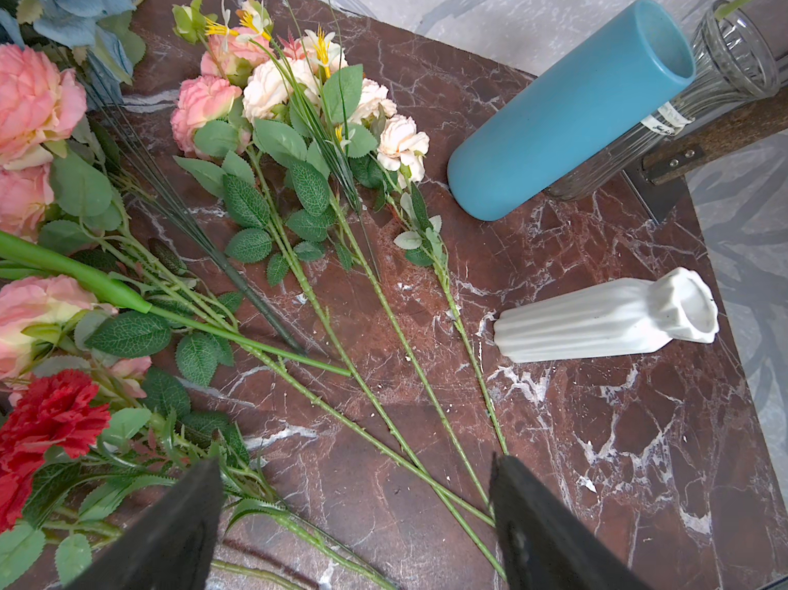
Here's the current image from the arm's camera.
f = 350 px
**how far left-right is the red flower @ (x=54, y=416) relative to the hand
Tell me briefly.**
6.1 in left to line up with the red flower @ (x=54, y=416).

**how far is the blue vase @ (x=632, y=66) away from the gripper tips
Tell me briefly.**
Roughly 12.8 in.

**gripper to the white ribbed vase @ (x=625, y=315): go left or go right? Tell me briefly.**
Easy: right.

**How much does the wrist need to advance for the fingertips to be even with the white ribbed vase @ (x=625, y=315)? Tell me briefly.**
About 6.7 in.

